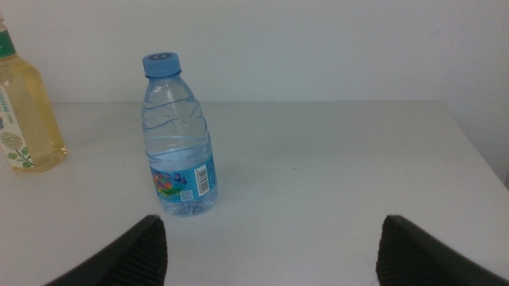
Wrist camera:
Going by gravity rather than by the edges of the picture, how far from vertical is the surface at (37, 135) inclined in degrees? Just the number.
3
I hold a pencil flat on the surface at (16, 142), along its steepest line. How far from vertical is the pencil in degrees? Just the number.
2
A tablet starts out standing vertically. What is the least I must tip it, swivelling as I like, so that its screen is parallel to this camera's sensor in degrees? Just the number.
30
